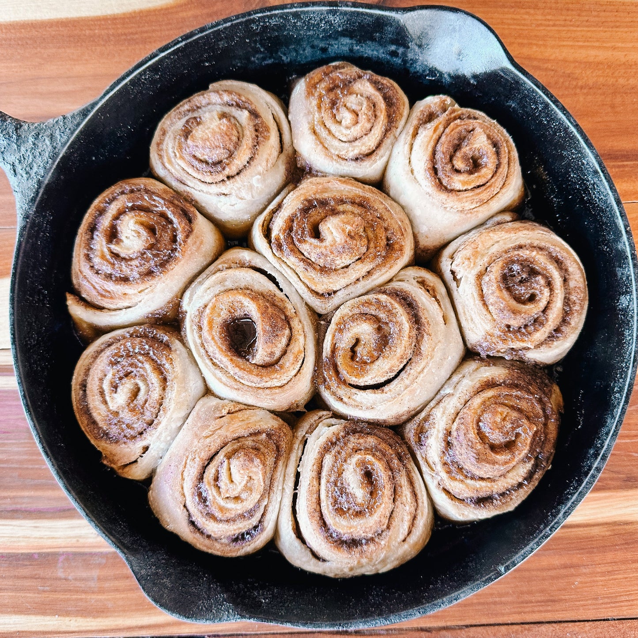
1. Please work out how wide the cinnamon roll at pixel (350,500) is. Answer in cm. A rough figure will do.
7cm
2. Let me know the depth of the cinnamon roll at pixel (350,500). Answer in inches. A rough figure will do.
13in
